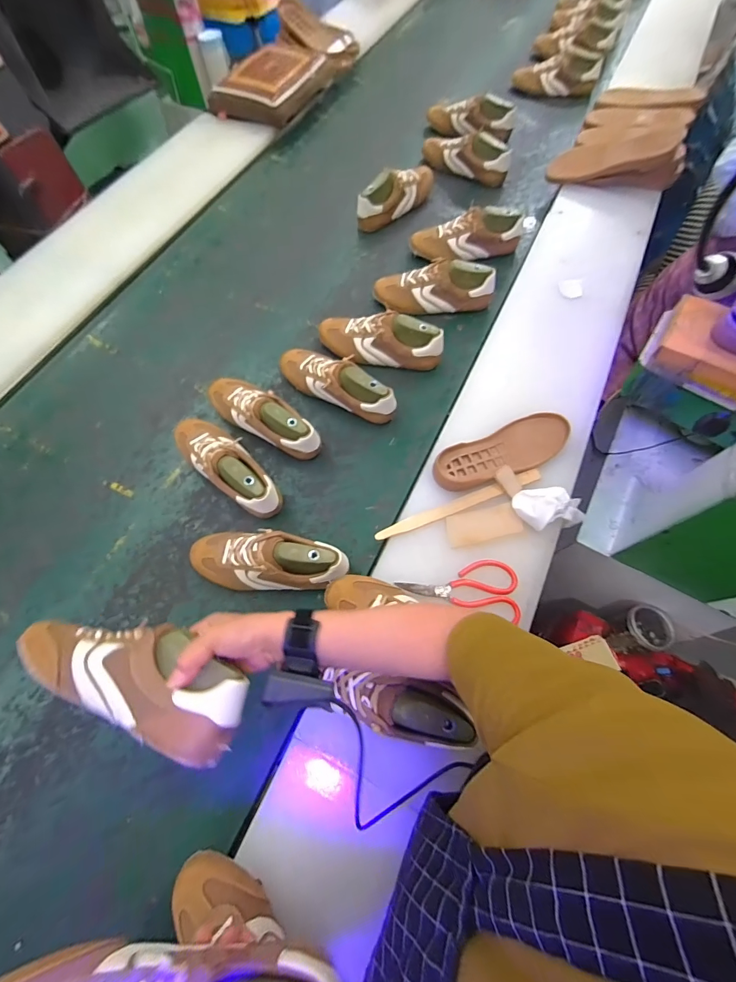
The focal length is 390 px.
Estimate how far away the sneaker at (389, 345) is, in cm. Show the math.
Edges: (318, 331), (444, 345)
Physical span across the line of sight ≈ 26.8 cm
Span in the image = √((444 - 318)² + (345 - 331)²) = 127 px
Distance from the camera = focal length · physical span / span in the image = 390 · 26.8 / 127 = 82.3 cm
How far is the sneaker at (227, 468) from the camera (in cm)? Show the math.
Edges: (177, 424), (282, 507)
Physical span across the line of sight ≈ 24.4 cm
Span in the image = √((282 - 177)² + (507 - 424)²) = 134 px
Distance from the camera = focal length · physical span / span in the image = 390 · 24.4 / 134 = 71.0 cm
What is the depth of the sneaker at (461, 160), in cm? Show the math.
Edges: (424, 141), (509, 168)
Physical span across the line of sight ≈ 25.8 cm
Span in the image = √((509 - 424)² + (168 - 141)²) = 89 px
Distance from the camera = focal length · physical span / span in the image = 390 · 25.8 / 89 = 113.1 cm
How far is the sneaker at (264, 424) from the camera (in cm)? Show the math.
Edges: (209, 385), (321, 446)
Physical span across the line of sight ≈ 24.7 cm
Span in the image = √((321 - 209)² + (446 - 385)²) = 128 px
Distance from the camera = focal length · physical span / span in the image = 390 · 24.7 / 128 = 75.3 cm
